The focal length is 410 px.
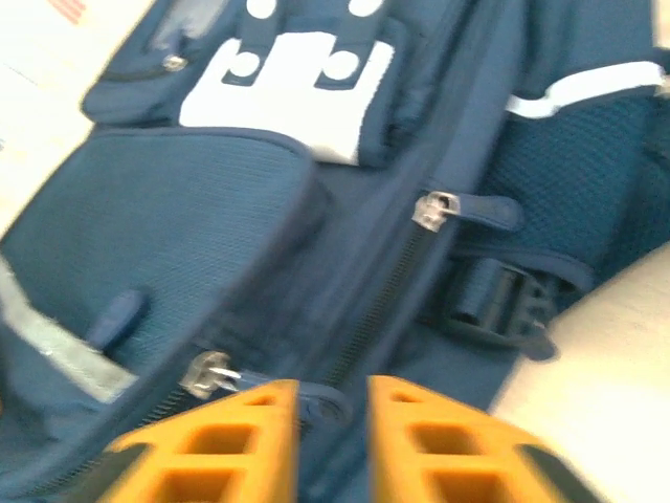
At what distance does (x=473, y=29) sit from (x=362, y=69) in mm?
49

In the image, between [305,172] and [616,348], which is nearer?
[305,172]

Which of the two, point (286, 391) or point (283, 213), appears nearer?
point (286, 391)

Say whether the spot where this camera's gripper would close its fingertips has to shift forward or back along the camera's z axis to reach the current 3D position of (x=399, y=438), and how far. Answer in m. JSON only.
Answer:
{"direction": "back", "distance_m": 0.027}

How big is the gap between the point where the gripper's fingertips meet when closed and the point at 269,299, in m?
0.04

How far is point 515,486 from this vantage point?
0.06m

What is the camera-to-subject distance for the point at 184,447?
0.07m

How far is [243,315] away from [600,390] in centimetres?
16.6

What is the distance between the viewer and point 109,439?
0.348ft

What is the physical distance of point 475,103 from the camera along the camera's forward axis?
16.0cm

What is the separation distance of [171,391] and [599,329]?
0.616ft

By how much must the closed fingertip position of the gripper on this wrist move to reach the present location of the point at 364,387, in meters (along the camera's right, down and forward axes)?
(0.010, 0.013, 0.047)

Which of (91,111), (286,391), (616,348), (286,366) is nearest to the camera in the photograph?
(286,391)

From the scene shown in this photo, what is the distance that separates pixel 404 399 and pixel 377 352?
2.37 inches

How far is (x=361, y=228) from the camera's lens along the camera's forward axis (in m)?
0.14

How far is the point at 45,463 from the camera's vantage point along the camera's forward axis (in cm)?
10.6

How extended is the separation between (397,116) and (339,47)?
4.8 cm

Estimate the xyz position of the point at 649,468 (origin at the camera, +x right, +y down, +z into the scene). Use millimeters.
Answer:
(132, 91, 170)

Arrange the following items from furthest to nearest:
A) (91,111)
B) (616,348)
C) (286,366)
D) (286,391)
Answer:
(91,111)
(616,348)
(286,366)
(286,391)

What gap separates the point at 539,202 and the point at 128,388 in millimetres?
151

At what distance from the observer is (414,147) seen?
0.518ft

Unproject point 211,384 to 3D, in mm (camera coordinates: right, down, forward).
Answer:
(-33, 37, 113)

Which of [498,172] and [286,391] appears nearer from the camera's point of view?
[286,391]

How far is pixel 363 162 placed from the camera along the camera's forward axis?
16.0 cm

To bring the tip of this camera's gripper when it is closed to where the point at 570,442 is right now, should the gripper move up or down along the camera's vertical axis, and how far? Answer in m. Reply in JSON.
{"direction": "down", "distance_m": 0.053}

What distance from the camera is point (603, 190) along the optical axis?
0.15m

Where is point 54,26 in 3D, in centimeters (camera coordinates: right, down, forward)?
(-38.5, -30.8, 56.8)
